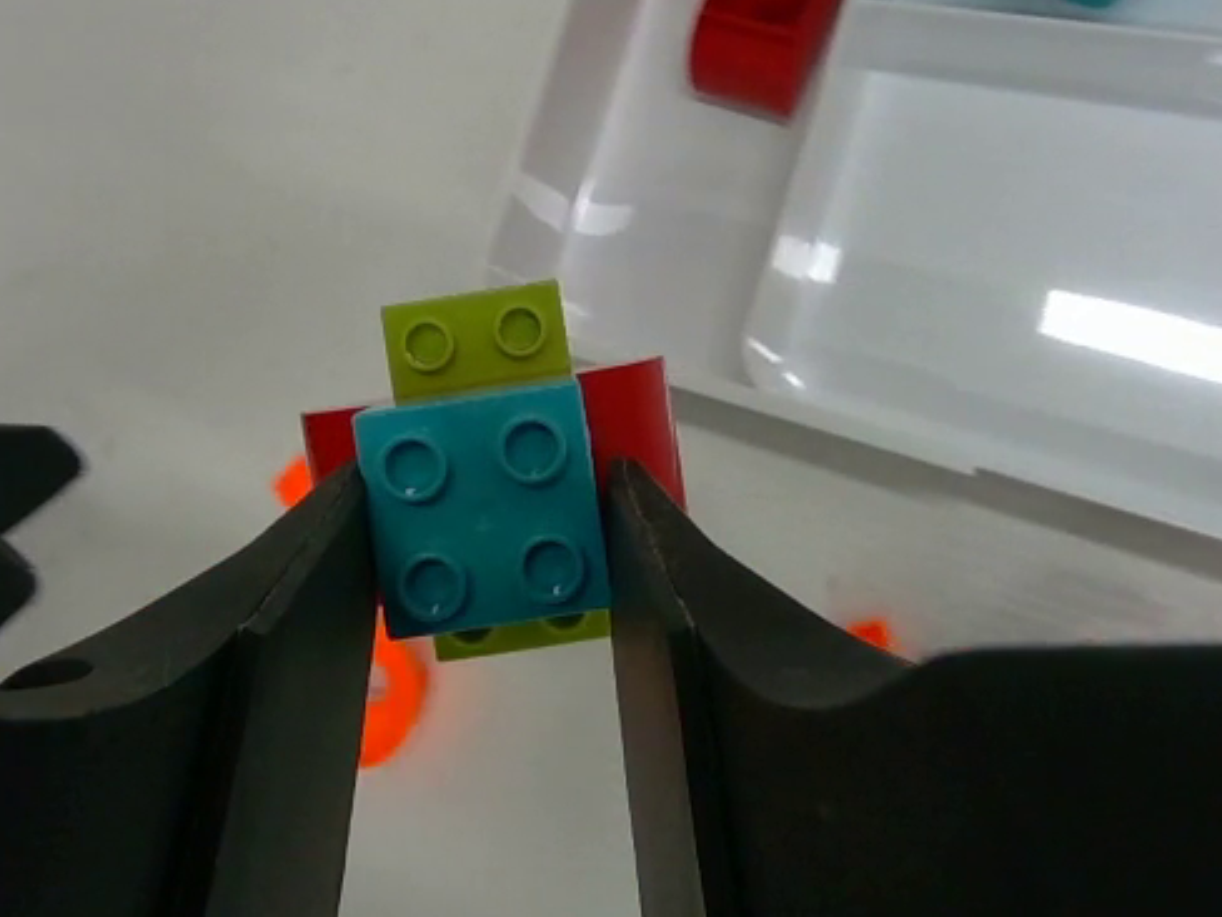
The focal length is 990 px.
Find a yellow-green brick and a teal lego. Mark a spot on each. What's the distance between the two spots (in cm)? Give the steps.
Yellow-green brick: at (479, 339), depth ≈ 16.8 cm
Teal lego: at (479, 482), depth ≈ 13.8 cm
Offset across the image ≈ 2.0 cm
Depth offset = 16.8 − 13.8 = 3.0 cm
Straight-line distance = √(offset across the image² + depth offset²) = √(2.0² + 3.0²) = 3.6 cm
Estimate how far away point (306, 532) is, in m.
0.113
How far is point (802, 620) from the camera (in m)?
0.087
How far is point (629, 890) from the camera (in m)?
0.272
